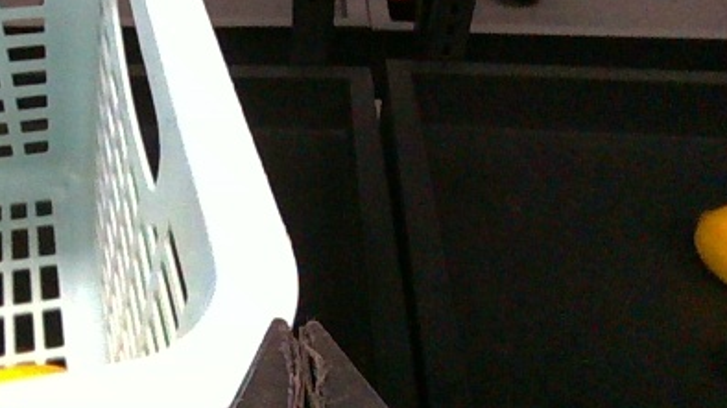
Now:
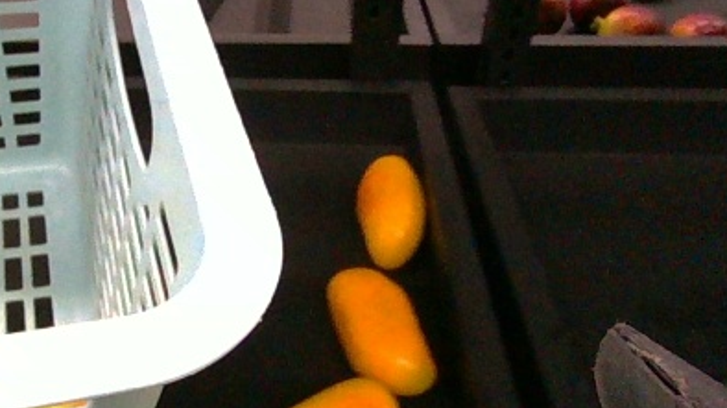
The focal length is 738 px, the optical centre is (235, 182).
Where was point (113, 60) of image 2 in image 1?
[119, 68]
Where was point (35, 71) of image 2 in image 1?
[42, 77]
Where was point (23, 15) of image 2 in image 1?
[28, 21]
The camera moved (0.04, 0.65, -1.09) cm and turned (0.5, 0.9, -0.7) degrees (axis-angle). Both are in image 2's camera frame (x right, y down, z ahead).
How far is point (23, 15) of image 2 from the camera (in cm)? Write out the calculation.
Same point in image 1: (28, 21)
Lens distortion: small
Without the rotation = (28, 21) rotated by (-0.5, -0.9, 0.7) degrees = (18, 24)
Parallax in y = 24 - 15 = 9 px, too small to triangulate
Depth ~ 36.9 cm
